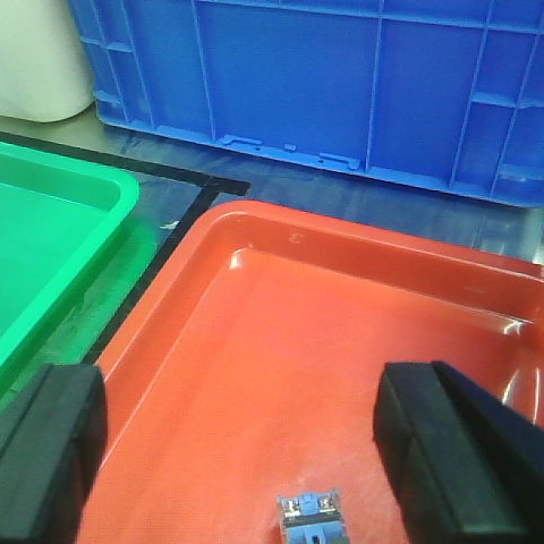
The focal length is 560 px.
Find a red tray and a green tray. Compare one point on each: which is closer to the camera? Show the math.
Red tray: at (241, 368), depth ≈ 34.6 cm
Green tray: at (15, 221), depth ≈ 46.2 cm
Comparison: 34.6 < 46.2
Closer: red tray
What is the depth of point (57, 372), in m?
0.105
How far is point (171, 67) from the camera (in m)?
0.465
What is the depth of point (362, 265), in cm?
37.9
